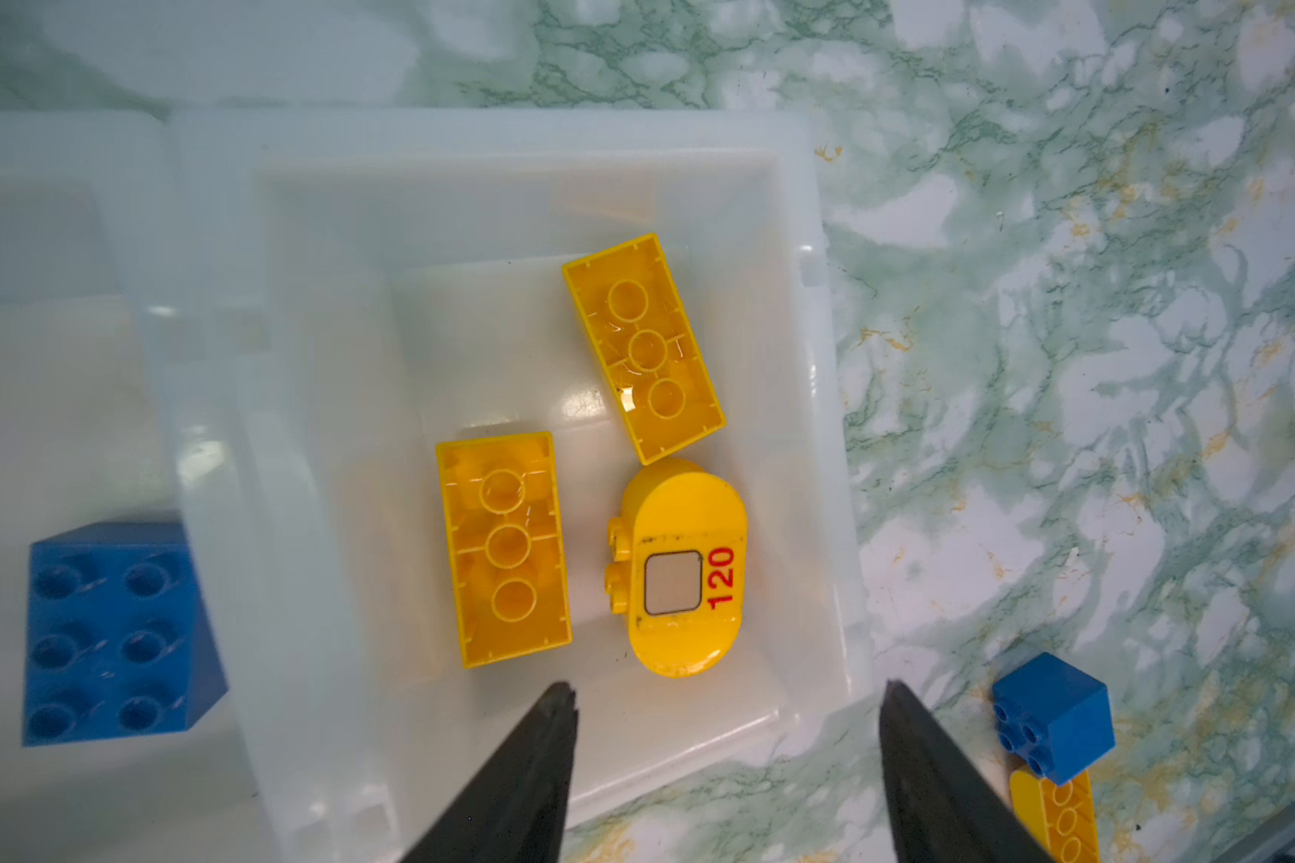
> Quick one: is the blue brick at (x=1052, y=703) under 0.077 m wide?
Yes
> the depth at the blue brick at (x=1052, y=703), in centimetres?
It's 23.6 cm away.
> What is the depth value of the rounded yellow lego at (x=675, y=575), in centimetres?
Approximately 16.2 cm.
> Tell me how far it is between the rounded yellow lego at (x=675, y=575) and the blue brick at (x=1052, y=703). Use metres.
~0.200 m
